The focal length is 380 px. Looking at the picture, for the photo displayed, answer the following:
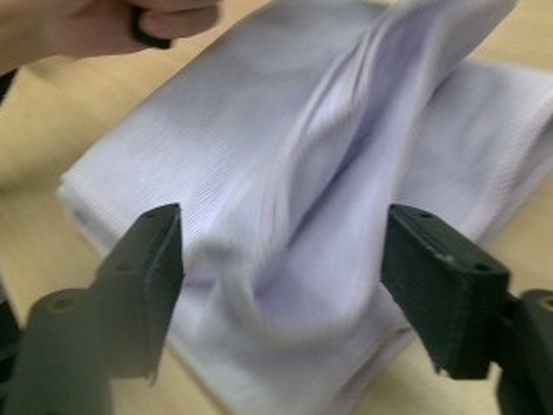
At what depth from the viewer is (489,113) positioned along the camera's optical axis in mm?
175

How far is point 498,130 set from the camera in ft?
0.551

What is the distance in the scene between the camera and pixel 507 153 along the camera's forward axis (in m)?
0.161

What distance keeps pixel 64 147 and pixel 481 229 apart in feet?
0.882

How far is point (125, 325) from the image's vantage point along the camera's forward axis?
0.066 metres

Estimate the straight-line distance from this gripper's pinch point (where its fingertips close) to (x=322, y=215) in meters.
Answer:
0.043

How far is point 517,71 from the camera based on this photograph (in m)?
0.181

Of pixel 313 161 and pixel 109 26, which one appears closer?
pixel 313 161

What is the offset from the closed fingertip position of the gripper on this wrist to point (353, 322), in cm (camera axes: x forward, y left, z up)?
(1.7, -2.5, -3.3)

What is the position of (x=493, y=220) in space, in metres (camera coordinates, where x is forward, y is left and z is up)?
(0.159, -0.088, -0.005)

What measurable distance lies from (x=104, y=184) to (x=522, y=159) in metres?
0.185

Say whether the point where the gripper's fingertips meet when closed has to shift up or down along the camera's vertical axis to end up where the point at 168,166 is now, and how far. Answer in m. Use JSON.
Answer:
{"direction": "up", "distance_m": 0.026}

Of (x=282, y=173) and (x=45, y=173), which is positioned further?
(x=45, y=173)

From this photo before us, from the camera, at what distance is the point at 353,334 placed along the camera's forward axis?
0.447 ft

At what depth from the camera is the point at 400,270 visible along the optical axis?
0.091m

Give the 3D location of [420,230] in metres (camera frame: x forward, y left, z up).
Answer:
(0.084, -0.031, -0.005)

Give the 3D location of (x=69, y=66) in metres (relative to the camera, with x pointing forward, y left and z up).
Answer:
(0.351, 0.202, 0.138)

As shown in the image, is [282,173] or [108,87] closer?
[282,173]

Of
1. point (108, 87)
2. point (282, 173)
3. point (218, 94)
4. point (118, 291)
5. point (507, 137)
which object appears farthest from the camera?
point (108, 87)

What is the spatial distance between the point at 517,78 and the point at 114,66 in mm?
305

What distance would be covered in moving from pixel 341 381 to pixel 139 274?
0.095 meters

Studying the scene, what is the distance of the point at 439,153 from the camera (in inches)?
6.90

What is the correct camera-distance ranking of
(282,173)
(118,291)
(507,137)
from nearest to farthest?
(118,291), (282,173), (507,137)

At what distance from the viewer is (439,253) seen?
0.075 metres

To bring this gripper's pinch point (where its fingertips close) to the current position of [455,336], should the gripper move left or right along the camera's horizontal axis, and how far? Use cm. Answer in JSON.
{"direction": "right", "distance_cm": 3.2}

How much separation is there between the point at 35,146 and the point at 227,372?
0.799 ft

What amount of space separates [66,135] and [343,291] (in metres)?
0.250
